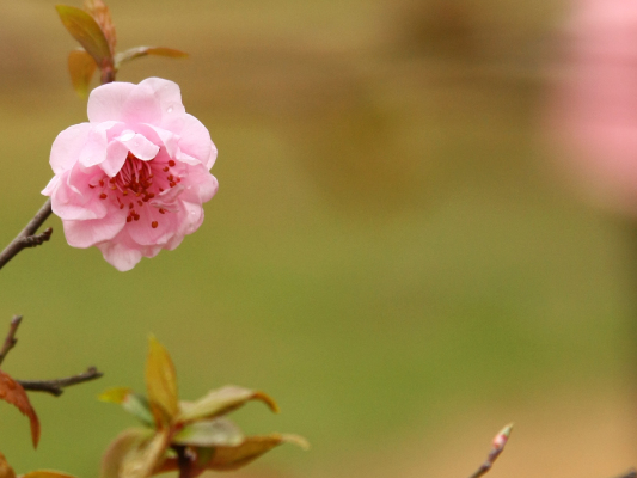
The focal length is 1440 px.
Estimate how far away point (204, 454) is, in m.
0.235
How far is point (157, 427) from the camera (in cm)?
23.3
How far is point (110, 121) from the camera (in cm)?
22.1
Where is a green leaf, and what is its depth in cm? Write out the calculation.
Position in the image: (251, 451)
Edges: (204, 465), (301, 437)
Apparent size = √((301 − 204)² + (465 − 437)²) = 101 px
Actual size ≈ 1.6 cm
Distance = focal length × actual size ÷ apparent size = 1440 × 1.6 ÷ 101 = 22.8 cm
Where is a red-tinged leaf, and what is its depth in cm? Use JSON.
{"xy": [1, 388], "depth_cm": 21.9}
